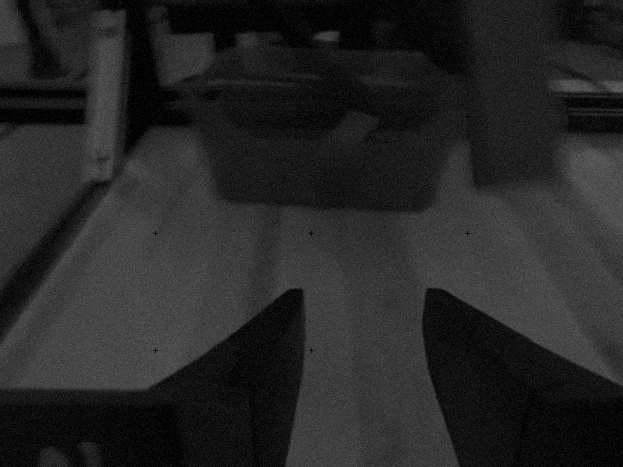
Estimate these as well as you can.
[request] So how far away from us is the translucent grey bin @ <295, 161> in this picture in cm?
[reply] About 29.9 cm
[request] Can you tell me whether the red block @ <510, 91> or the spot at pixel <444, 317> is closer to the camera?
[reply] The spot at pixel <444, 317>
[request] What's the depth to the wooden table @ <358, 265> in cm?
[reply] About 27.2 cm
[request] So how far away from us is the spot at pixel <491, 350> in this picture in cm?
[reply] About 7.0 cm
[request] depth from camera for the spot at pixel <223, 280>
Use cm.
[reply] About 25.8 cm
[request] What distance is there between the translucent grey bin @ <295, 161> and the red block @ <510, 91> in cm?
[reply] About 19.2 cm
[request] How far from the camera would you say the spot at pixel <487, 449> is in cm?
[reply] About 7.1 cm
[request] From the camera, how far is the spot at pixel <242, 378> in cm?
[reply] About 6.1 cm
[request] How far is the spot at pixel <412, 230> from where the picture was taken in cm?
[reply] About 30.2 cm
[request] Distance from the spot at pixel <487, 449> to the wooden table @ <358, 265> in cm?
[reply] About 20.1 cm
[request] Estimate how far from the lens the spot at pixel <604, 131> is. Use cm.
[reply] About 44.5 cm
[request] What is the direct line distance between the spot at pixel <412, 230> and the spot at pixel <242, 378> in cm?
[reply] About 25.5 cm
